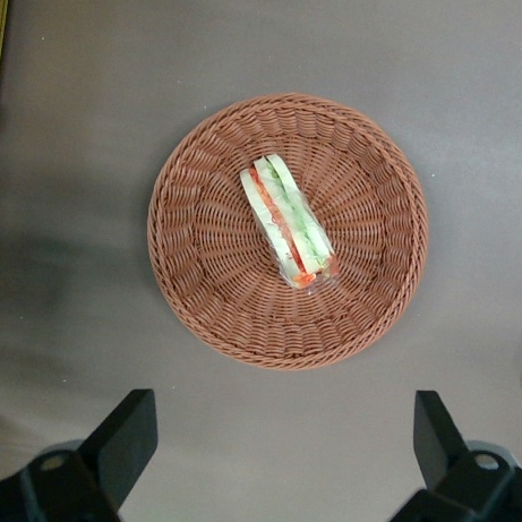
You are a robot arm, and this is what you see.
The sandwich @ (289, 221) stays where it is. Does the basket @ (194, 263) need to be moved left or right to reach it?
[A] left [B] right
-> [B] right
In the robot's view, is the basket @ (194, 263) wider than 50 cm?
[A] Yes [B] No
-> [B] No
